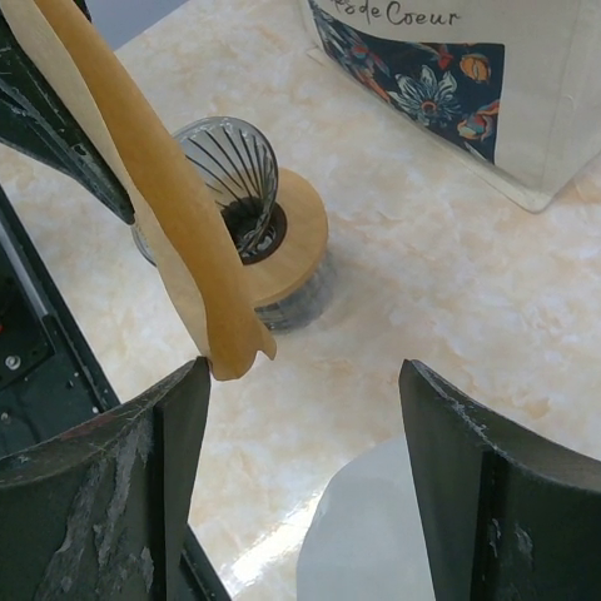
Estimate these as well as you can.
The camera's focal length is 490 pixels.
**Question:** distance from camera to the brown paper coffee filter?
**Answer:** 0.125m from the camera.

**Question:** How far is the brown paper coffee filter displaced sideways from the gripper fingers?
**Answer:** That's 0.031m left.

